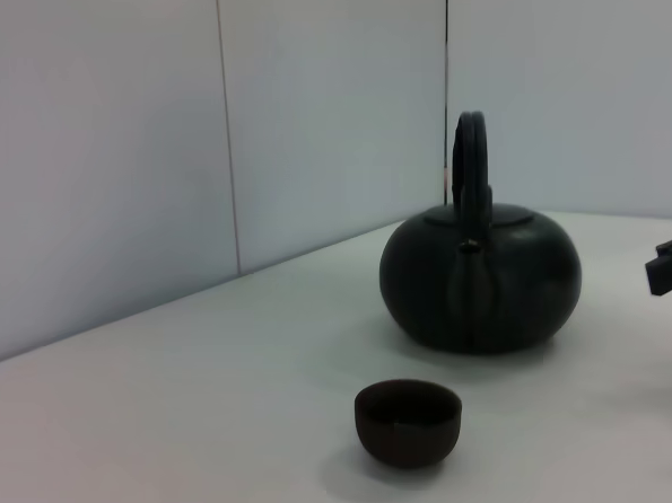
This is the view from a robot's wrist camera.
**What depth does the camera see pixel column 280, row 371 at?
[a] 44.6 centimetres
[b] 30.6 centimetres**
a

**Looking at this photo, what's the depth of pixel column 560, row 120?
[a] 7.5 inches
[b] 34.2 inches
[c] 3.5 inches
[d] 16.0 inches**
b

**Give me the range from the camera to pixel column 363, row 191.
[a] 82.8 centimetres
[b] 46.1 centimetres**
a

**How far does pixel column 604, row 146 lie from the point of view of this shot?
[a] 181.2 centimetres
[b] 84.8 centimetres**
b

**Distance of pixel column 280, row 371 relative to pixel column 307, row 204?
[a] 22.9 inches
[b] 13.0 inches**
b

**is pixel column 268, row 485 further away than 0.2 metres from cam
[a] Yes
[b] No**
a

